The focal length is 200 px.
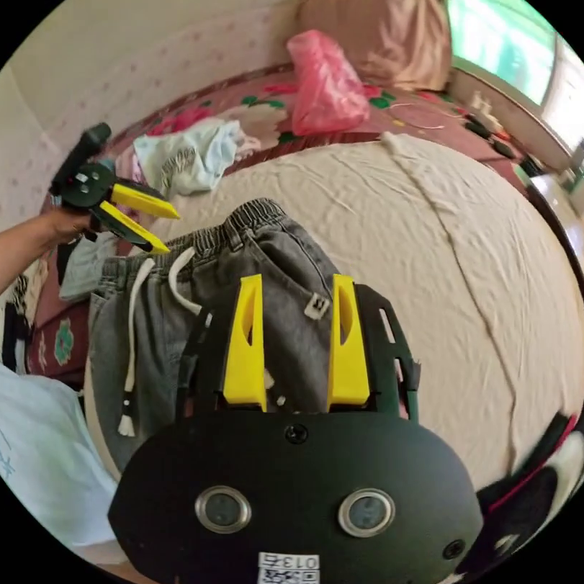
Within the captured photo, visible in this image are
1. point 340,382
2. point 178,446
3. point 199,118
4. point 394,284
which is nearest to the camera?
point 178,446

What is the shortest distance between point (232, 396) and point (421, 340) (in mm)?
270

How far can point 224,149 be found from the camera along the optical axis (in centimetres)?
39.9

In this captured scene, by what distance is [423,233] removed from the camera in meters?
0.289

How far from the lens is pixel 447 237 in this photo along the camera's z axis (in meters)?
0.280

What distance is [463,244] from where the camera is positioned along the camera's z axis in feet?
0.888

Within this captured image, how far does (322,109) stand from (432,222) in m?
0.474

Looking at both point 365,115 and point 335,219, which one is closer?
point 335,219

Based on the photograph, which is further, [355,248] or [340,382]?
[355,248]

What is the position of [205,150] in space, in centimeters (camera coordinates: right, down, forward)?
(-20.1, -32.4, 36.9)

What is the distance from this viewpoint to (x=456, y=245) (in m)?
0.271

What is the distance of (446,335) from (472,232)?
0.685ft

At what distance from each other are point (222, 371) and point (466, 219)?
0.452m

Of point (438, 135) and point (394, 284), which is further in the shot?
point (438, 135)

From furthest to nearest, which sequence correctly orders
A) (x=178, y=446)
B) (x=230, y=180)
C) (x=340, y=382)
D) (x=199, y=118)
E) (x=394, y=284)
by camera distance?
1. (x=199, y=118)
2. (x=230, y=180)
3. (x=394, y=284)
4. (x=340, y=382)
5. (x=178, y=446)

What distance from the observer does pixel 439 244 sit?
0.279 metres

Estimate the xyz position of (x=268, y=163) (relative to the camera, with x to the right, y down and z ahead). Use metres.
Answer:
(-0.051, -0.281, 0.387)

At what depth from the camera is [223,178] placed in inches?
15.33

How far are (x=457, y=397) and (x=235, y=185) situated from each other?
1.773ft

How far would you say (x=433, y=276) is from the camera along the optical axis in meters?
0.265

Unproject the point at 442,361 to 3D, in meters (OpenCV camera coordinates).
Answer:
(0.208, 0.099, 0.226)

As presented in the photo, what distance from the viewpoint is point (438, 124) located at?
19.39 inches

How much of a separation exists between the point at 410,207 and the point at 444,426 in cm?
35.9
